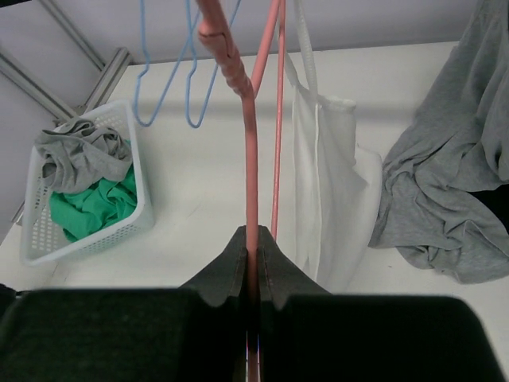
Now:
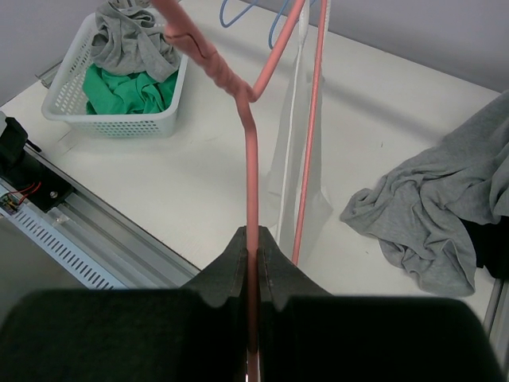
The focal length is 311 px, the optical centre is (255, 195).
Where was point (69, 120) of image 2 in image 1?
[53, 258]
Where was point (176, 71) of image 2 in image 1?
[131, 164]
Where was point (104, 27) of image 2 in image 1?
[48, 155]
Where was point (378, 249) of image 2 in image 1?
[400, 258]
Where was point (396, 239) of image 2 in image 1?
[413, 241]
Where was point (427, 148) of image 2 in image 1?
[404, 129]
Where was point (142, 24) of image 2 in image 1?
[83, 133]
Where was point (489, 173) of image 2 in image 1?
[476, 134]
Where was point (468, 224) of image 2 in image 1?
[479, 194]
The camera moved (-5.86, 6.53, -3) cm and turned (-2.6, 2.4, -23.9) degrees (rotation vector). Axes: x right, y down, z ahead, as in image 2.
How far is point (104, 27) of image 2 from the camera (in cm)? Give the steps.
Same point in image 1: (48, 155)
Lens distortion: small
Without the rotation = (48, 155) rotated by (2.6, -2.4, 23.9) degrees = (65, 53)
Disparity in x = 65 - 104 = -39 px
Pixels from centre = 65 - 255 = -190 px
Depth = (focal length · move right - pixels from centre · move ahead) / disparity = (311 · (-5.86) - (-190) · (-3)) / (-39) = (-1822.46 - 570) / (-39) = -2392.46 / (-39) = 61.3 cm
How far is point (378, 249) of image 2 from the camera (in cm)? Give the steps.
Same point in image 1: (400, 258)
Lens distortion: small
Without the rotation = (400, 258) rotated by (2.6, -2.4, 23.9) degrees = (349, 292)
Disparity in y = 292 - 249 = 43 px
Pixels from centre = 292 - 195 = 97 px
Depth = (focal length · move down - pixels from centre · move ahead) / disparity = (311 · 6.53 - 97 · (-3)) / 43 = (2030.83 - (-291)) / 43 = 2321.83 / 43 = 54.0 cm
